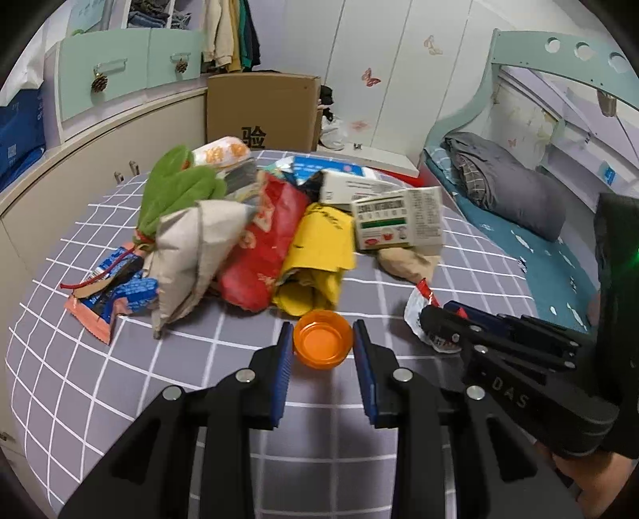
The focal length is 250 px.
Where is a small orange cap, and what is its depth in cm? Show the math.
Location: (322, 344)
Edges: (323, 309), (323, 370)
Span in the image = 370 − 309 = 61 px
Real span ≈ 3.1 cm
Distance from the camera = focal length × real span / span in the image = 250 × 3.1 / 61 = 12.7 cm
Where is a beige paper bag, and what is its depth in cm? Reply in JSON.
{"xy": [192, 256], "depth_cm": 11.1}
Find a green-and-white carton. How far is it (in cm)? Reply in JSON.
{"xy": [399, 224], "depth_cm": 19.3}
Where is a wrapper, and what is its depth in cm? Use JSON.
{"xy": [415, 304], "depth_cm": 16.7}
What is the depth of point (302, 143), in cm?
90.4
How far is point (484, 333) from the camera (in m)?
0.110
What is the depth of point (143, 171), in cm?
54.9
